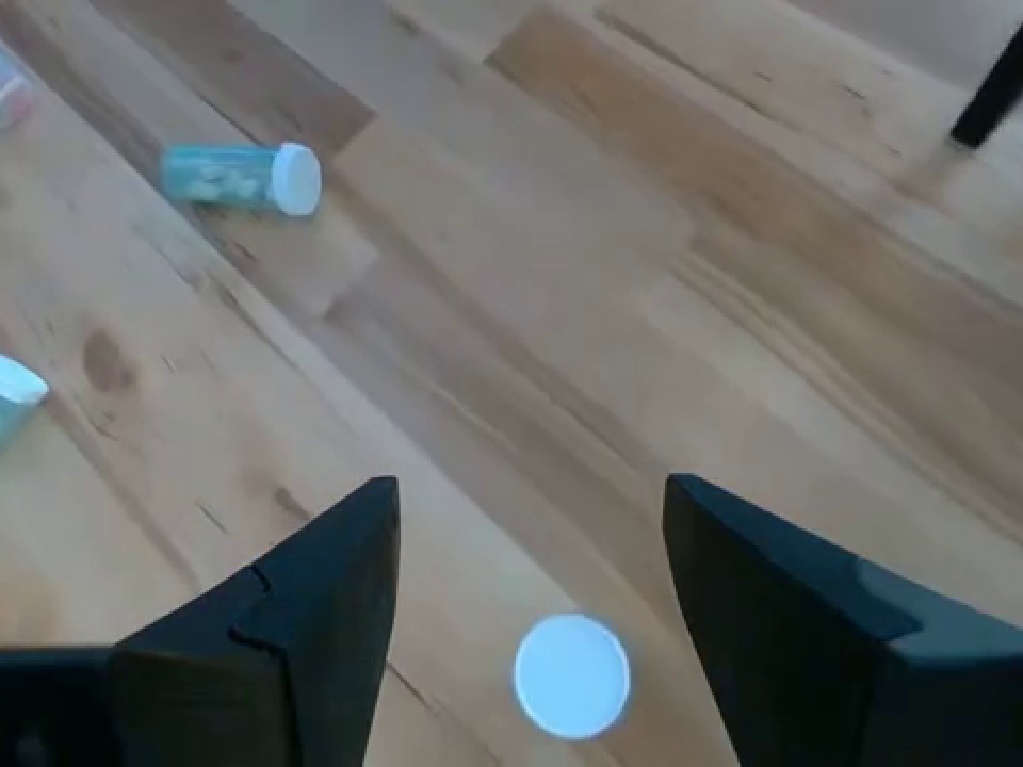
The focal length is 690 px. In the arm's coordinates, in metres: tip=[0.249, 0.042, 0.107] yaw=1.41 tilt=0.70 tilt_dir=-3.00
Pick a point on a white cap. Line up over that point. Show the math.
White cap: at (297, 171)
Where the gripper would land: (608, 554)
Gap right in the image: about -0.109 m
Gap up in the image: about 0.144 m
Image right, in the arm's axes = (cos(yaw), sin(yaw)) = (cos(1.41), sin(1.41)) = (0.160, 0.987)
Image up, in the arm's axes = (-sin(yaw), cos(yaw)) = (-0.987, 0.160)
Move = gap right * image right + gap up * image up = -0.109 * (0.160, 0.987) + 0.144 * (-0.987, 0.160) = (-0.160, -0.085) m
Goal = tip + move = (0.249, 0.042) + (-0.160, -0.085) = (0.089, -0.043) m
Length of the move = sqrt((-0.160)^2 + (-0.085)^2) = 0.181 m
Already lined up (within 0.02 m)? 0.181 >= 0.02, so no
